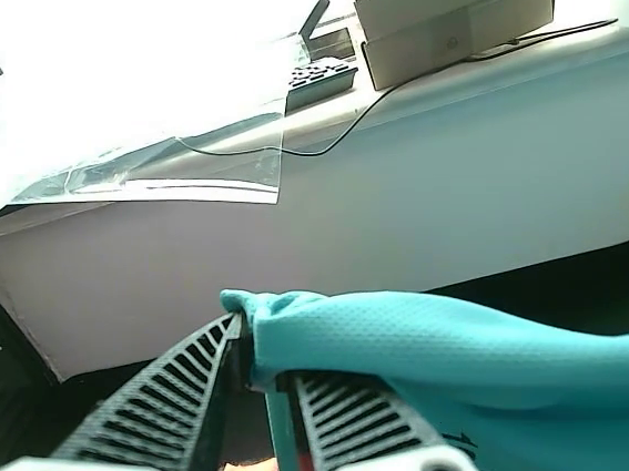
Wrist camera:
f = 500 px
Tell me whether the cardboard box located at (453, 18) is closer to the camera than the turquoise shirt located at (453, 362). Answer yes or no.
no
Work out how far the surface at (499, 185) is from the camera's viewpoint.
The camera is 20.8 in from the surface at (499, 185).
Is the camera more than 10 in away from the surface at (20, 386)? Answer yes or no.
yes
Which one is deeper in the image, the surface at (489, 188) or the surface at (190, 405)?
The surface at (489, 188).
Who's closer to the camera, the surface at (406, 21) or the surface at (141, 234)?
The surface at (406, 21), I think.
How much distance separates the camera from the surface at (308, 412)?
Close to 3.6 in.
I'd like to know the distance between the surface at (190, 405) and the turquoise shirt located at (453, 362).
Just about 2.0 in.
